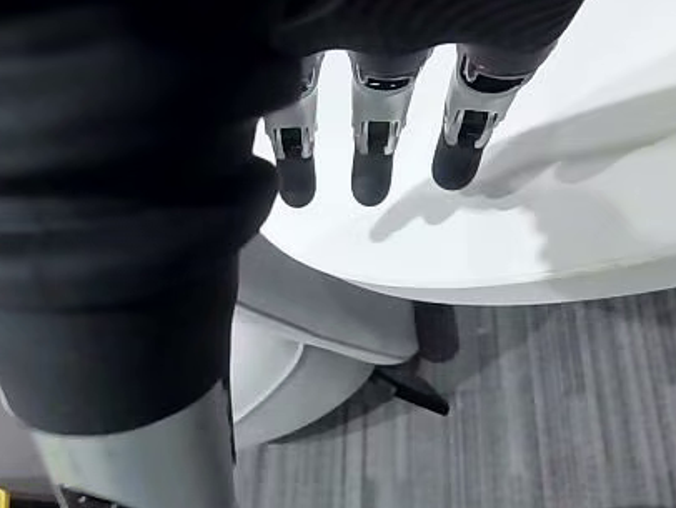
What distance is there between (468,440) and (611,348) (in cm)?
25.0

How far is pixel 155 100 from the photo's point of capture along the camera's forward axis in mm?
45

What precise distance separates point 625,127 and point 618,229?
0.085 ft

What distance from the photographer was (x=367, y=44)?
7.0 cm

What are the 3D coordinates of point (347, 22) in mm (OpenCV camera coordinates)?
(1, -27, 62)

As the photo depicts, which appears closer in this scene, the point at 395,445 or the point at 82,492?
the point at 82,492

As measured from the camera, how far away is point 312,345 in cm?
59.5

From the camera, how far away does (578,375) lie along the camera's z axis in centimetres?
72.8

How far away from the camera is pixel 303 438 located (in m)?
1.026

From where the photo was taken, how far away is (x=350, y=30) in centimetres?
6.4

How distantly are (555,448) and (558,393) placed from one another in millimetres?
77

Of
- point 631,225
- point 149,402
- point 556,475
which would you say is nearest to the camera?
point 149,402

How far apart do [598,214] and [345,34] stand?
0.087 m

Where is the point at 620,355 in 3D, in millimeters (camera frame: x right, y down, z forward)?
(383, 140, 704)

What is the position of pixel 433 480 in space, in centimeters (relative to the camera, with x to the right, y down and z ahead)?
(15.6, 36.9, 81.0)

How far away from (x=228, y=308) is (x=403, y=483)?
874mm

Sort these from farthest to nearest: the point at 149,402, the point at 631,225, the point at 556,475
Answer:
the point at 556,475
the point at 631,225
the point at 149,402

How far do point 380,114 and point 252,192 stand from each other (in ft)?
0.255

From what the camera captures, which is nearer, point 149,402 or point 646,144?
point 149,402

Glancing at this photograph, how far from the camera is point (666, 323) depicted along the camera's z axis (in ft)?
2.231

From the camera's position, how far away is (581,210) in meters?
0.128

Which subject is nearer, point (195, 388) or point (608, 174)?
point (195, 388)

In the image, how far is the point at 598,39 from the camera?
0.470 ft
